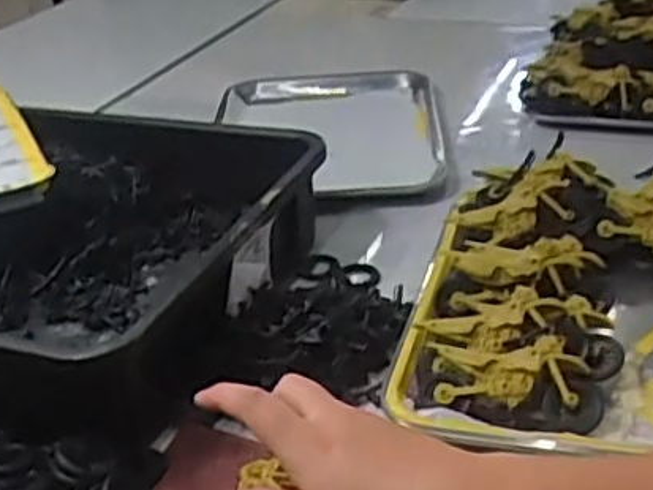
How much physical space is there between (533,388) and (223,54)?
31.17 inches

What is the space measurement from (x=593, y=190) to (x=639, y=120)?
240 millimetres

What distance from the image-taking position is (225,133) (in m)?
0.860

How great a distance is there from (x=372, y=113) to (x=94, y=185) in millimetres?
424

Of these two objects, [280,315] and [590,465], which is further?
[280,315]

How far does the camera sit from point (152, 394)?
600mm

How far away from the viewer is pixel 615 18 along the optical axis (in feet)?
3.390

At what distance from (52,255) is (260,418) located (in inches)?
18.17

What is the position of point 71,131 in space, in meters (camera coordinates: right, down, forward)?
(-0.253, -0.112, 0.903)

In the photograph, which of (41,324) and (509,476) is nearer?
(509,476)

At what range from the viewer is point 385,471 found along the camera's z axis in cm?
40.2

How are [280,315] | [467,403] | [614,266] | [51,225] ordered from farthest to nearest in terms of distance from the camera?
[51,225] → [614,266] → [280,315] → [467,403]

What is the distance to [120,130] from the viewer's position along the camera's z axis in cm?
89.7

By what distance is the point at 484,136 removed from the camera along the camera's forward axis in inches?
41.43

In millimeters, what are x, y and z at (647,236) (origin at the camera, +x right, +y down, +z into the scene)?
(270, -7, 750)

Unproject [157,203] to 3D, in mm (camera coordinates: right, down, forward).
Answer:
(-166, -41, 889)

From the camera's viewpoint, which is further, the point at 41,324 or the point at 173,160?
the point at 173,160

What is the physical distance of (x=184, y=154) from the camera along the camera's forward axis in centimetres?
87.8

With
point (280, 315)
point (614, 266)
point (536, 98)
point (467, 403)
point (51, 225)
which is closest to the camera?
point (467, 403)

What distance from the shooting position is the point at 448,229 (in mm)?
776

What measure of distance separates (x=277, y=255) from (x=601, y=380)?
298mm

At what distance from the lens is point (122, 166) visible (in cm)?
89.1

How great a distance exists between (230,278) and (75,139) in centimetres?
33.4
